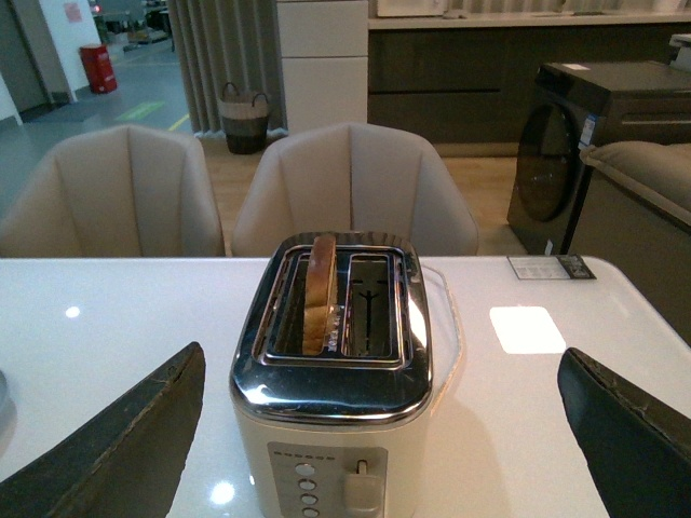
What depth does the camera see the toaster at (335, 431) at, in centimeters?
28.2 centimetres
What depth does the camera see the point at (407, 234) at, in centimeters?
94.2 centimetres
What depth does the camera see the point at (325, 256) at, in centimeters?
37.7 centimetres
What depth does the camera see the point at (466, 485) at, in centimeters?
43.0 centimetres
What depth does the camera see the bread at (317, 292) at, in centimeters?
34.8 centimetres
